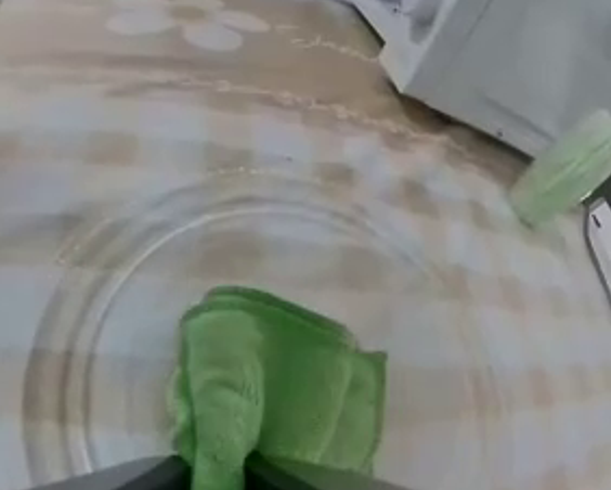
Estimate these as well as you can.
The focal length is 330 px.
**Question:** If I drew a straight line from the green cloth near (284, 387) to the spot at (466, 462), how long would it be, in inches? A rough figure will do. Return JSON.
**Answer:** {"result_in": 5}

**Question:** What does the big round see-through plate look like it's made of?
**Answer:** It seems to be made of clear glass.

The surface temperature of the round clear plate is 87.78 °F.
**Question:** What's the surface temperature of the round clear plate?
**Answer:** 87.78 °F

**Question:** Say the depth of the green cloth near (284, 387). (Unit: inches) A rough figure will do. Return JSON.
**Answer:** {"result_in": 4}

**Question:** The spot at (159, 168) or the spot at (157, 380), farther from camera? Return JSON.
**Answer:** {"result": "spot at (159, 168)"}

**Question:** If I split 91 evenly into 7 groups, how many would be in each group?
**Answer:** Each group would have 13.

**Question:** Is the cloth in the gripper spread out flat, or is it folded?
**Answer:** Folded and bunched up

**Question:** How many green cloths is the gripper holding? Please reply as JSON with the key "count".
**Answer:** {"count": 1}

